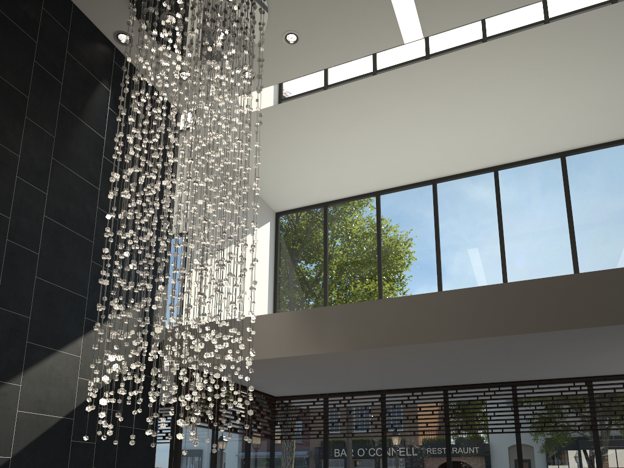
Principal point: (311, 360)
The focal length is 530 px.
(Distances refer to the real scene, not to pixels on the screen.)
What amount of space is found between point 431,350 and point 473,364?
2.79 feet

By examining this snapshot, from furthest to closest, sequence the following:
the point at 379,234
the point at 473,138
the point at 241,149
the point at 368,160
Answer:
1. the point at 379,234
2. the point at 368,160
3. the point at 473,138
4. the point at 241,149

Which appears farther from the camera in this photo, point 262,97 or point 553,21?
point 262,97

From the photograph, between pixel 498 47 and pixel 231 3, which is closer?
pixel 231 3

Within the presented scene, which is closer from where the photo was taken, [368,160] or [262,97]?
[262,97]

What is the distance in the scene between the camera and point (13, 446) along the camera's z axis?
403cm

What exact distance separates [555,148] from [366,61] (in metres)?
3.08

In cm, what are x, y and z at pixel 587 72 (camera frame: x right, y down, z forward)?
(304, -317, 580)

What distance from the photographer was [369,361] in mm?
5681

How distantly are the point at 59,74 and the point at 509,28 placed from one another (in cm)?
435

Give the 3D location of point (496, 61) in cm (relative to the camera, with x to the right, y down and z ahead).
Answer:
(198, -322, 565)

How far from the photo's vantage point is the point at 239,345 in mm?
4004

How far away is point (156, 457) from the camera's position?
5.54 m

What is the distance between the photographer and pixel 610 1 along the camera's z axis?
4.95 m

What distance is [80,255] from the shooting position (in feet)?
15.8

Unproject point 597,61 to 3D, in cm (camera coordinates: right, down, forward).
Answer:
(307, -321, 565)

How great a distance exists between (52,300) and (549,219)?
615 cm

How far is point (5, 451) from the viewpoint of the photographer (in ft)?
13.0

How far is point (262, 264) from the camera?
8205 millimetres

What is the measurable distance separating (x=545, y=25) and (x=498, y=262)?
2.83 metres

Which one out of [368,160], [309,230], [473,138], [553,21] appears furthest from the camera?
[309,230]

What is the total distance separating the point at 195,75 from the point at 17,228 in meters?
1.93

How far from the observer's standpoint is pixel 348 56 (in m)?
5.61
